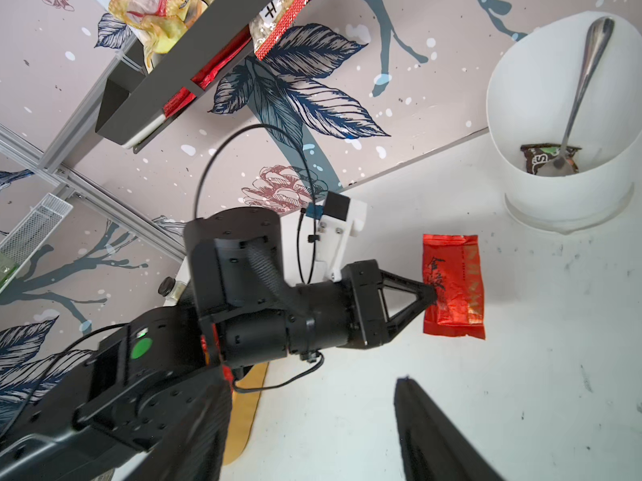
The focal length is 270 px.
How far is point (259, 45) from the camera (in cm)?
29.0
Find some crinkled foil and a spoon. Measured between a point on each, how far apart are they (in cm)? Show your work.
Crinkled foil: pixel (454, 286), depth: about 27.0 cm
Spoon: pixel (582, 83), depth: about 27.2 cm
Difference in the image plane: about 23.2 cm
Depth difference = 27.2 - 27.0 = 0.2 cm
Distance = sqrt(difference in the image plane^2 + depth difference^2) = sqrt(23.2^2 + 0.2^2) = 23.2 cm
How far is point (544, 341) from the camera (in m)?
0.280
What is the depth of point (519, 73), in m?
0.290
